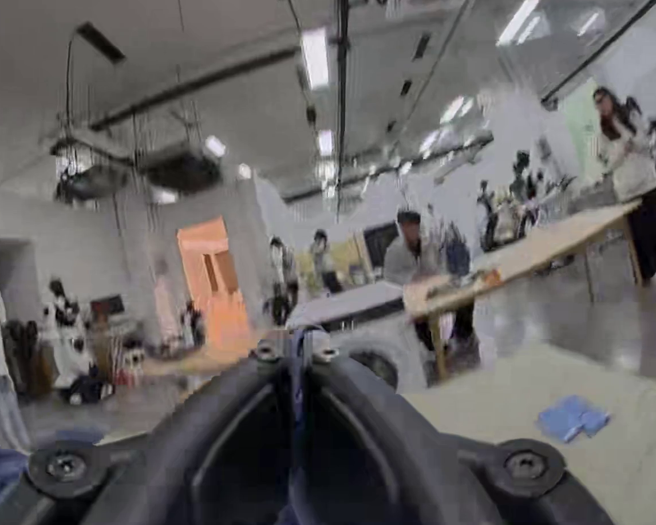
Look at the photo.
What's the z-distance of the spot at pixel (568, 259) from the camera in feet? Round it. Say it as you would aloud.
twelve feet
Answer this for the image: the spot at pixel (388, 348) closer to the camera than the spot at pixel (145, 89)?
yes
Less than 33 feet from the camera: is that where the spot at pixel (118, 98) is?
yes
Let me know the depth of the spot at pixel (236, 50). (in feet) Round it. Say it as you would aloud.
seventeen feet
